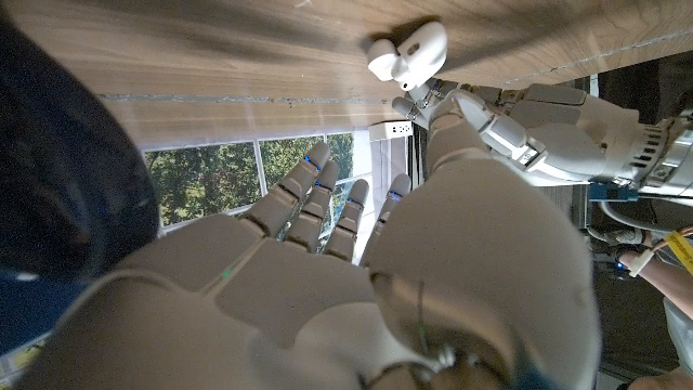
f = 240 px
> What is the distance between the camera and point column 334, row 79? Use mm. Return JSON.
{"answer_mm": 250}
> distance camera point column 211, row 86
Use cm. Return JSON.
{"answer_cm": 21.1}
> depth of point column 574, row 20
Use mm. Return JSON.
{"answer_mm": 200}
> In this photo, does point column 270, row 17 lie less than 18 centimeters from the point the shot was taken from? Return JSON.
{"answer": true}
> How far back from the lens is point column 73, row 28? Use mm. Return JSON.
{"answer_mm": 110}
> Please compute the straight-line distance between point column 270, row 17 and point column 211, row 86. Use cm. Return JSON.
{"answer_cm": 11.5}
